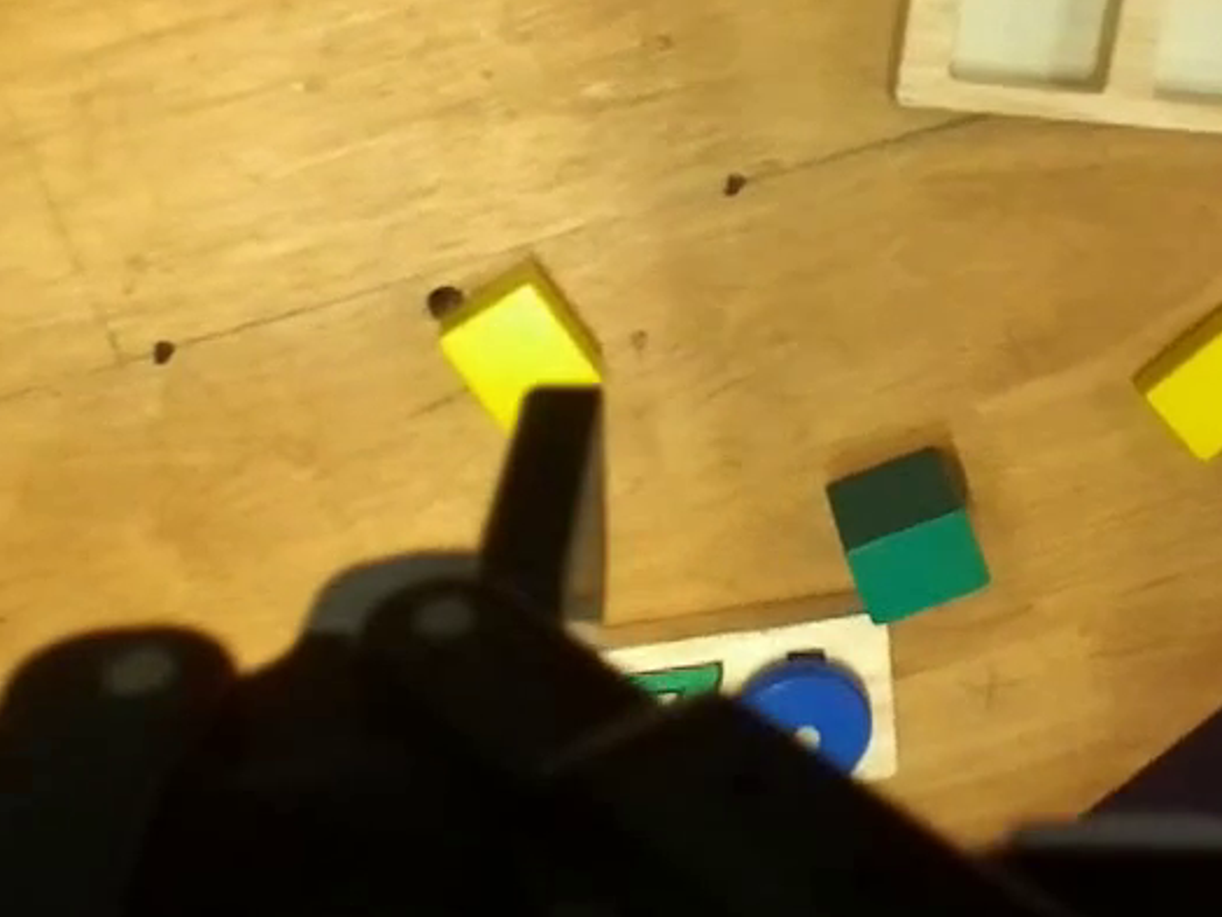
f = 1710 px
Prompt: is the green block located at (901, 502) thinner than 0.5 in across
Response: No

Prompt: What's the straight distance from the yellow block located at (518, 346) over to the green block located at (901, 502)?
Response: Approximately 0.105 m

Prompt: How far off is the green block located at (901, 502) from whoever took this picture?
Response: Approximately 0.433 m

